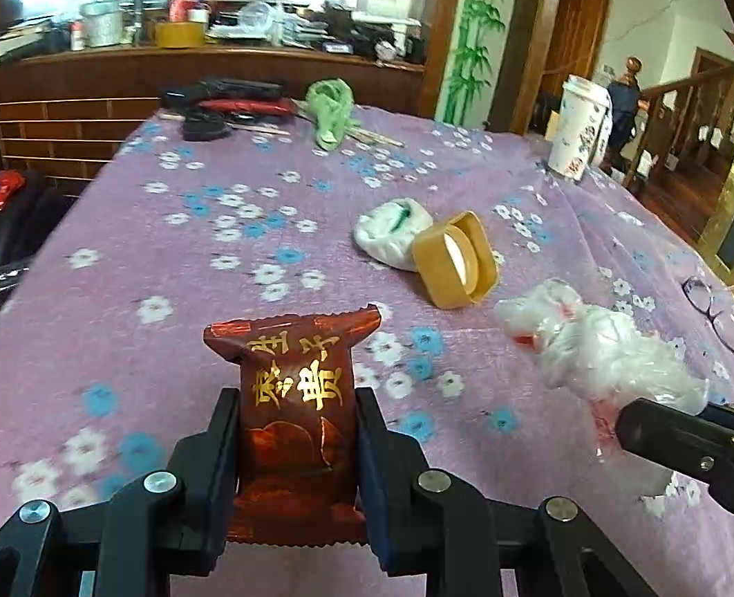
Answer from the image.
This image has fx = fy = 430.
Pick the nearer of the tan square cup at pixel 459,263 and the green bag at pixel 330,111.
the tan square cup
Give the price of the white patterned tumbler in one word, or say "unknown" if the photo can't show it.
Unknown
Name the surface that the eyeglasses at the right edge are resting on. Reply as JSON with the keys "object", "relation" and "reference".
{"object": "eyeglasses", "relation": "on", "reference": "floral tablecloth"}
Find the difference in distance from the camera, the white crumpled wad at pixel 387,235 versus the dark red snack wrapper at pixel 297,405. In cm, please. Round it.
24 cm
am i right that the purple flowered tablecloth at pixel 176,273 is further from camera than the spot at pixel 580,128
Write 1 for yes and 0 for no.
0
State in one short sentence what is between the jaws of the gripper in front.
A shiny dark red packet with gold characters is between the jaws.
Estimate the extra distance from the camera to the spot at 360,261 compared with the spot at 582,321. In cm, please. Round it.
22 cm
